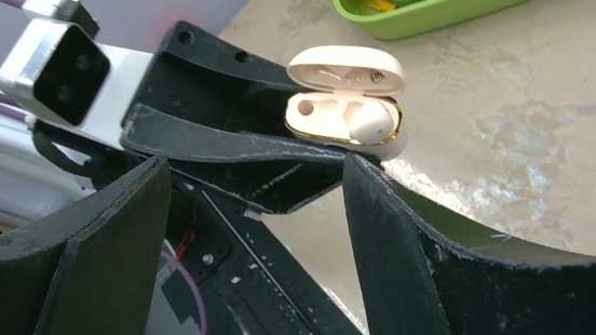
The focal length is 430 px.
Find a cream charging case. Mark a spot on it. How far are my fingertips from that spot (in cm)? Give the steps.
Where the fingertips would meet: at (255, 163), depth: about 14.9 cm
Cream charging case: at (348, 78), depth: about 18.7 cm
Ahead = object depth - fingertip depth = 18.7 - 14.9 = 3.8 cm
Right of the fingertips: about 4.1 cm
Down from the fingertips: about -3.3 cm
Distance = sqrt(ahead^2 + right^2 + down^2) = sqrt(3.8^2 + 4.1^2 + (-3.3)^2) = 6.5 cm
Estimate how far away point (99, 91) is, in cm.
22.5
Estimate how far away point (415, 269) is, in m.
0.080
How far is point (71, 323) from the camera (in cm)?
7.1
